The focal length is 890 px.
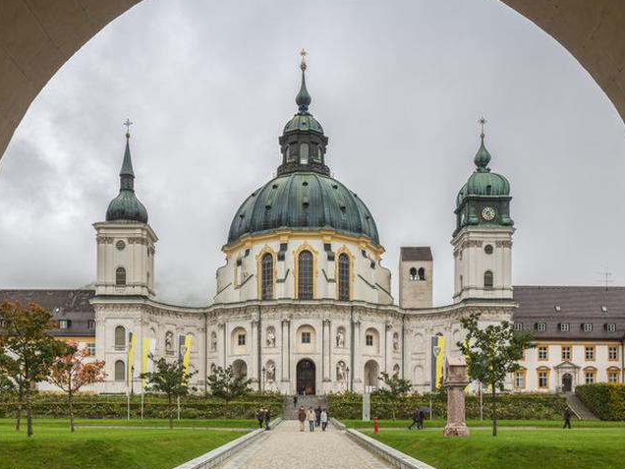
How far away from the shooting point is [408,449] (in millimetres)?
35794

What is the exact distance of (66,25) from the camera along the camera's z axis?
952cm

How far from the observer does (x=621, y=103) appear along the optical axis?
9806 millimetres

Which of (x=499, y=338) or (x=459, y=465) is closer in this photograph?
(x=459, y=465)

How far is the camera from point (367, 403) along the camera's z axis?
68.7 meters

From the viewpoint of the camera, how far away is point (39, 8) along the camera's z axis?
8.89m

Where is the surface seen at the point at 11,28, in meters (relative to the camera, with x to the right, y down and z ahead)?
(-2.95, -2.02, 8.76)

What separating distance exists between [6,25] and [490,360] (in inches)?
1692

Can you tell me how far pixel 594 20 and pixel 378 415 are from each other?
66578 mm

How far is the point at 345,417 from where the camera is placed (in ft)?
248

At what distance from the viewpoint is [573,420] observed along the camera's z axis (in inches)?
2978

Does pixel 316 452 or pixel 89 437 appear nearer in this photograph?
pixel 89 437

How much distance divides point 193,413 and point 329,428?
1541 centimetres

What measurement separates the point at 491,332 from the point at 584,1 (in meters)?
42.9

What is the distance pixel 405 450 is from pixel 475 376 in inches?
631

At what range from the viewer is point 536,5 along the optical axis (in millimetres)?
9815

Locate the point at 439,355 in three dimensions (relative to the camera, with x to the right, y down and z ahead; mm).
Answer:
(10738, 10196, 75439)

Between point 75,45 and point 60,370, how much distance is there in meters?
44.3

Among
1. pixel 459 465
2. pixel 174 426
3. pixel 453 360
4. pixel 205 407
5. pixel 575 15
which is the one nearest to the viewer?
pixel 575 15

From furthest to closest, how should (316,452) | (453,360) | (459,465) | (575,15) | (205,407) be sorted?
1. (205,407)
2. (453,360)
3. (316,452)
4. (459,465)
5. (575,15)

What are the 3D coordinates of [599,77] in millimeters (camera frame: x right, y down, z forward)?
(3217, -1759, 9968)

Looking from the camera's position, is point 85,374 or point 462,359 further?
point 85,374

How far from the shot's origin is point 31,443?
27168 millimetres
